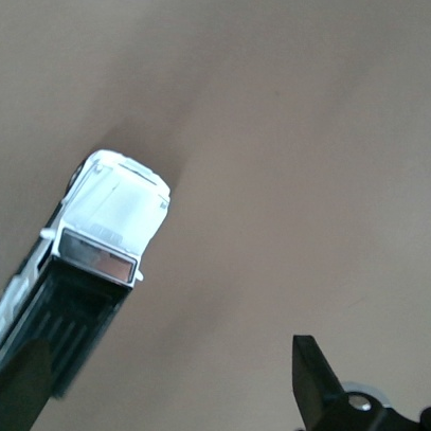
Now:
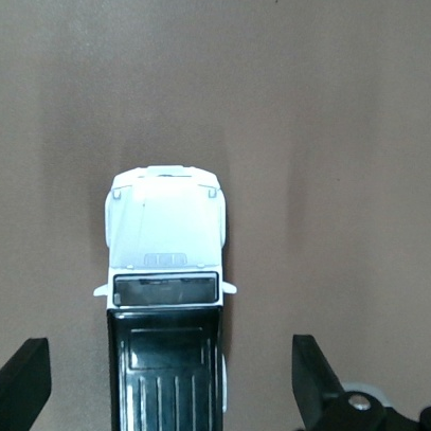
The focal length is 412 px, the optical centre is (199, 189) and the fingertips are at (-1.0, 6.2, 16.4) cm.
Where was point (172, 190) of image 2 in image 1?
[138, 187]
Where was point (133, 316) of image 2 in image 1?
[67, 266]
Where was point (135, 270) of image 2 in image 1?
[79, 230]
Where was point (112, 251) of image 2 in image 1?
[70, 208]
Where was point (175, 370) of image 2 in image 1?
[75, 316]
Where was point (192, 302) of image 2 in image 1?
[111, 275]
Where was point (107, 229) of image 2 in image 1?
[74, 188]
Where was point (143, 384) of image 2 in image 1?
[47, 316]
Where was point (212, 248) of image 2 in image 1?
[141, 242]
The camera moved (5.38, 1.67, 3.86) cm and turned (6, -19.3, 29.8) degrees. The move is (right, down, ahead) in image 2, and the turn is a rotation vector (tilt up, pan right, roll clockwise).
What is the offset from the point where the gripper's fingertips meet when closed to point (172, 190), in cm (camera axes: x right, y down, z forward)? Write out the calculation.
Match in image 1: (138, 187)
Lens distortion: small
Without the rotation = (138, 187) rotated by (-6, 19.3, -29.8) degrees = (291, 224)
Parallax in x = 291 - 172 = 119 px
Pixels from centre = 291 - 199 = 92 px
Depth = (focal length * move right - pixels from centre * move ahead) / parallax = (412 * 5.38 - 92 * 3.86) / 119 = (2216.56 - 355.12) / 119 = 1861.44 / 119 = 15.6 cm
Right of the camera = (x - centre x) * depth / focal length = (172 - 199) * 15.6 / 412 = -1.0 cm
Down from the camera = (y - centre y) * depth / focal length = (190 - 189) * 15.6 / 412 = 0.0 cm
From the fingertips = (right, down, depth) - fingertips = (-1.0, 0.0, 15.6) - (-1.0, 6.2, 16.4) = (0.0, -6.2, -0.8) cm
Between the fingers? no
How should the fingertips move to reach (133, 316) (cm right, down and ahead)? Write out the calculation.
Match in image 1: (67, 266)
Lens distortion: small
Without the rotation = (67, 266) rotated by (-6, 19.3, -29.8) degrees = (268, 328)
Parallax in x = 268 - 133 = 135 px
Pixels from centre = 268 - 199 = 69 px
Depth = (focal length * move right - pixels from centre * move ahead) / parallax = (412 * 5.38 - 69 * 3.86) / 135 = (2216.56 - 266.34) / 135 = 1950.22 / 135 = 14.4 cm
Right of the camera = (x - centre x) * depth / focal length = (133 - 199) * 14.4 / 412 = -2.3 cm
Down from the camera = (y - centre y) * depth / focal length = (316 - 189) * 14.4 / 412 = 4.4 cm
From the fingertips = (right, down, depth) - fingertips = (-2.3, 4.4, 14.4) - (-1.0, 6.2, 16.4) = (-1.3, -1.8, -2.0) cm
Between the fingers? no
